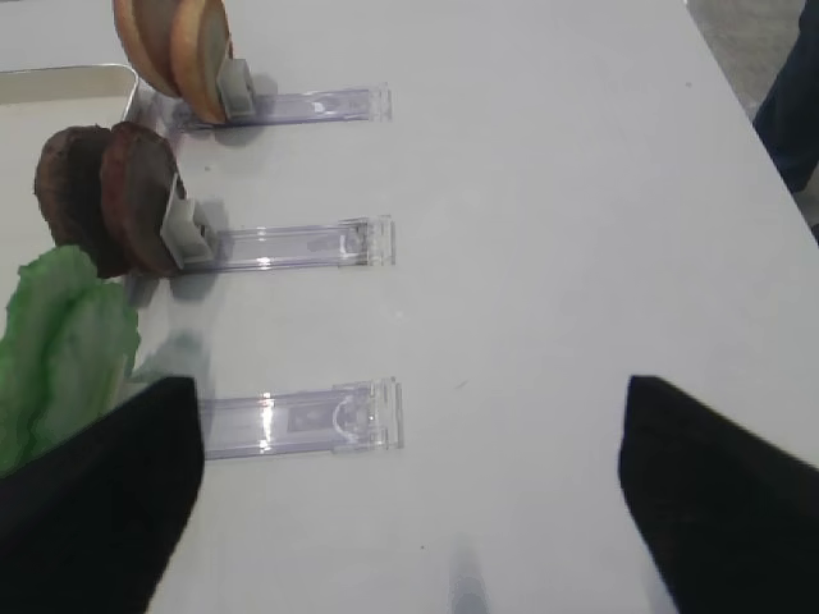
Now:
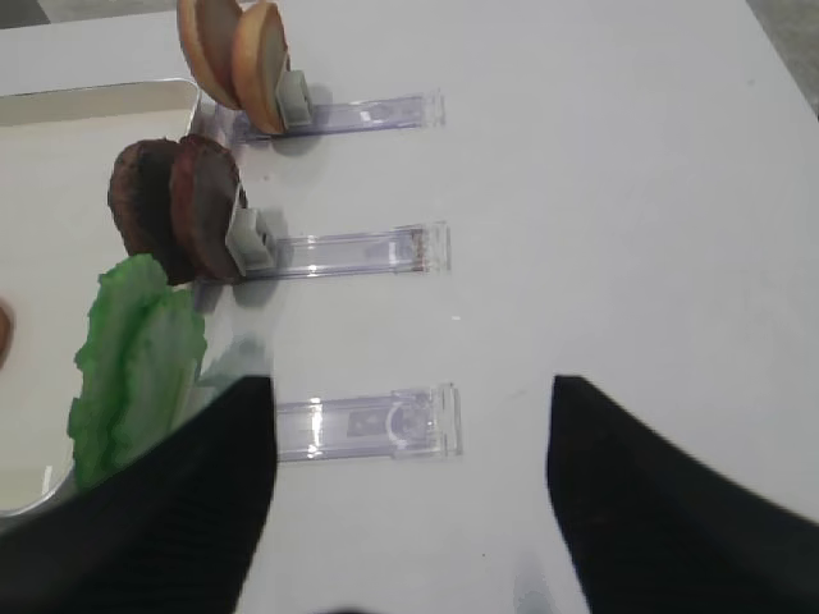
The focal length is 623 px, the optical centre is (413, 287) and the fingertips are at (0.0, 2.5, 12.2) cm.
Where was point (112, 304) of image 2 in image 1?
[33, 298]
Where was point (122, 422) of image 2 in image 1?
[43, 419]
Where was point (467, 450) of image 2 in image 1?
[408, 444]
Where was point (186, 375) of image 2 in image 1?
[116, 371]
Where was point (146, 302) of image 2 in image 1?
[72, 295]
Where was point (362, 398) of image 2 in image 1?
[302, 393]
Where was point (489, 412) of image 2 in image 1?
[431, 406]
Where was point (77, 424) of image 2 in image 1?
out of view
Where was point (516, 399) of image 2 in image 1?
[460, 393]
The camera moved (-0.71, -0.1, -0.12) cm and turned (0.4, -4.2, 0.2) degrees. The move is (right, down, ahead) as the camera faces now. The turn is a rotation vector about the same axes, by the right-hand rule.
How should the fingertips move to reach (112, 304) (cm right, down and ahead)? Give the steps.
Same point in image 1: (33, 298)
Lens distortion: small
Without the rotation = (33, 298) rotated by (-0.4, 4.2, -0.2) degrees = (93, 303)
Shift in x = 93 − 112 = -19 px
Pixels from centre = 93 − 413 = -320 px
Depth = (focal length × move right − pixels from centre × move ahead) ÷ shift = (623 × (-0.71) − (-320) × (-0.12)) ÷ (-19) = (-442.33 − 38.4) ÷ (-19) = -480.73 ÷ (-19) = 25.3 cm
Right of the camera = (x − centre x) × depth ÷ focal length = (112 − 413) × 25.3 ÷ 623 = -12.2 cm
Down from the camera = (y − centre y) × depth ÷ focal length = (304 − 287) × 25.3 ÷ 623 = 0.7 cm
From the fingertips = (right, down, depth) − fingertips = (-12.2, 0.7, 25.3) − (0.0, 2.5, 12.2) = (-12.2, -1.8, 13.1) cm
If I closed now, would that point be between the fingertips? no
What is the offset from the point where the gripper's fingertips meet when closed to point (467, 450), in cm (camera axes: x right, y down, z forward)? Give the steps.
Same point in image 1: (408, 444)
Lens distortion: small
Without the rotation = (408, 444) rotated by (-0.4, 4.2, -0.2) degrees = (454, 449)
Shift in x = 454 − 467 = -13 px
Pixels from centre = 454 − 413 = 41 px
Depth = (focal length × move right − pixels from centre × move ahead) ÷ shift = (623 × (-0.71) − 41 × (-0.12)) ÷ (-13) = (-442.33 − (-4.92)) ÷ (-13) = -437.41 ÷ (-13) = 33.6 cm
Right of the camera = (x − centre x) × depth ÷ focal length = (467 − 413) × 33.6 ÷ 623 = 2.9 cm
Down from the camera = (y − centre y) × depth ÷ focal length = (450 − 287) × 33.6 ÷ 623 = 8.8 cm
From the fingertips = (right, down, depth) − fingertips = (2.9, 8.8, 33.6) − (0.0, 2.5, 12.2) = (2.9, 6.3, 21.4) cm
If I closed now, would that point be between the fingertips? no
